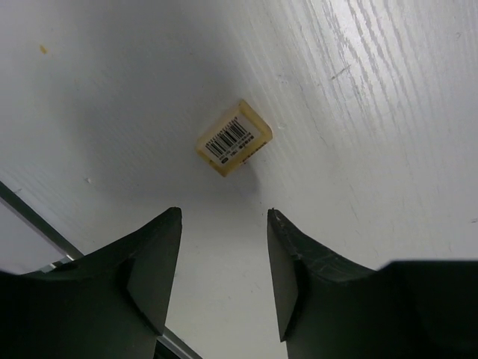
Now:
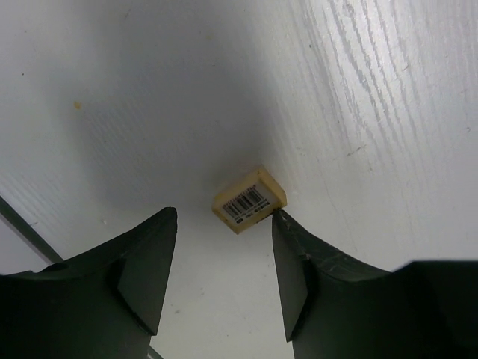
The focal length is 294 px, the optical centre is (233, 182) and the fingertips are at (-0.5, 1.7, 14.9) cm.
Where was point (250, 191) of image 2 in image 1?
[232, 125]
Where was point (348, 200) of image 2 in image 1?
[337, 131]
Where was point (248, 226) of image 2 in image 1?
[234, 166]
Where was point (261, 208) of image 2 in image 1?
[246, 143]
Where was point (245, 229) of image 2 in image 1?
[231, 170]
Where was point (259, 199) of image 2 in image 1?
[242, 133]
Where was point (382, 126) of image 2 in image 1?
[365, 41]
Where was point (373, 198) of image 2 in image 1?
[364, 126]
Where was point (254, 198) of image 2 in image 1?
[237, 132]
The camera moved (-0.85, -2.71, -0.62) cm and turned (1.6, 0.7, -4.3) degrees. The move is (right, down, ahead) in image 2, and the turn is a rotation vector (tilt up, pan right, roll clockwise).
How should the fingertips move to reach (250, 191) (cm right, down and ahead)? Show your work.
Same point in image 1: (232, 125)
Lens distortion: small
Corrected for the turn = (232, 125) rotated by (-1.6, -0.7, 4.3) degrees = (232, 133)
Disparity in y = 133 - 191 = -58 px
Pixels from centre = 133 - 182 = -49 px
Depth = (focal length · move down - pixels from centre · move ahead) / disparity = (294 · (-2.71) - (-49) · (-0.62)) / (-58) = (-796.74 - 30.38) / (-58) = -827.12 / (-58) = 14.3 cm
Right of the camera = (x - centre x) · depth / focal length = (250 - 233) · 14.3 / 294 = 0.8 cm
Down from the camera = (y - centre y) · depth / focal length = (191 - 182) · 14.3 / 294 = 0.4 cm
From the fingertips = (right, down, depth) - fingertips = (0.8, 0.4, 14.3) - (-0.5, 1.7, 14.9) = (1.3, -1.3, -0.6) cm
Between the fingers? maybe
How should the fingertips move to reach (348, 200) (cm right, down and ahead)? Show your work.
Same point in image 1: (337, 131)
Lens distortion: small
Corrected for the turn = (337, 131) rotated by (-1.6, -0.7, 4.3) degrees = (336, 147)
Disparity in y = 147 - 200 = -53 px
Pixels from centre = 147 - 182 = -35 px
Depth = (focal length · move down - pixels from centre · move ahead) / disparity = (294 · (-2.71) - (-35) · (-0.62)) / (-53) = (-796.74 - 21.7) / (-53) = -818.44 / (-53) = 15.4 cm
Right of the camera = (x - centre x) · depth / focal length = (348 - 233) · 15.4 / 294 = 6.0 cm
Down from the camera = (y - centre y) · depth / focal length = (200 - 182) · 15.4 / 294 = 0.9 cm
From the fingertips = (right, down, depth) - fingertips = (6.0, 0.9, 15.4) - (-0.5, 1.7, 14.9) = (6.5, -0.8, 0.5) cm
Between the fingers? no
